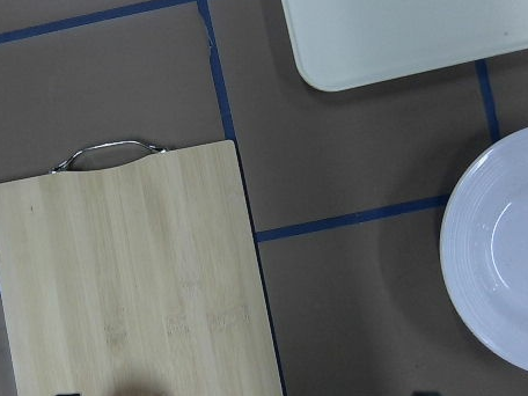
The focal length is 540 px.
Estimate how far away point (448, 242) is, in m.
0.46
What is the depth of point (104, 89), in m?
0.51
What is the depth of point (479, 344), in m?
0.49
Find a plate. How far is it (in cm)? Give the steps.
Pixel: (504, 227)
Edges: (503, 139), (503, 357)
Size in pixels = 357 − 139 = 218 px
True size ≈ 18.7 cm
Depth = focal length × true size / size in pixels = 540 × 18.7 / 218 = 46.3 cm
